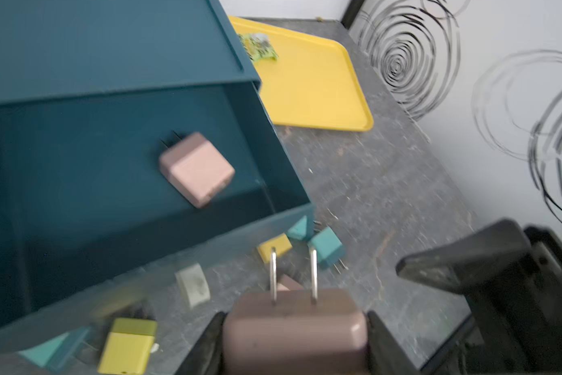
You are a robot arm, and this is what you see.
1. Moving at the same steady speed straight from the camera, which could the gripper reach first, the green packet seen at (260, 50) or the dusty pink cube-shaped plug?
the dusty pink cube-shaped plug
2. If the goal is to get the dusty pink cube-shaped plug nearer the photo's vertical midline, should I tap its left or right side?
left
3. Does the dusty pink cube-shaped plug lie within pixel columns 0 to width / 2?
yes
